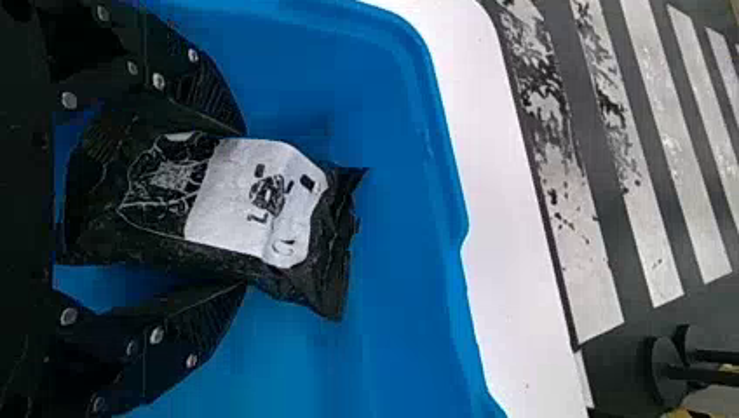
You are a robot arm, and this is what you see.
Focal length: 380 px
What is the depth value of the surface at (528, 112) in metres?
about 1.8 m
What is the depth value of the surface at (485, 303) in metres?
about 0.3 m
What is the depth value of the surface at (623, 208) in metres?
about 2.0 m
